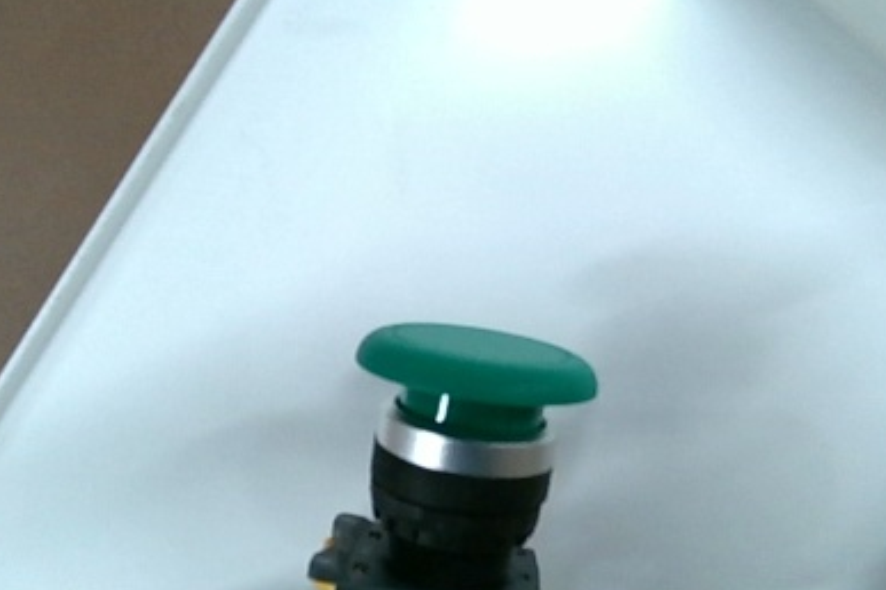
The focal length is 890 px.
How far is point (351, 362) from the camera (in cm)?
23.7
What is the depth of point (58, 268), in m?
0.283
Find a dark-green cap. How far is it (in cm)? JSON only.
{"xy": [477, 383], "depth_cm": 14.2}
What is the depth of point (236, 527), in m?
0.252
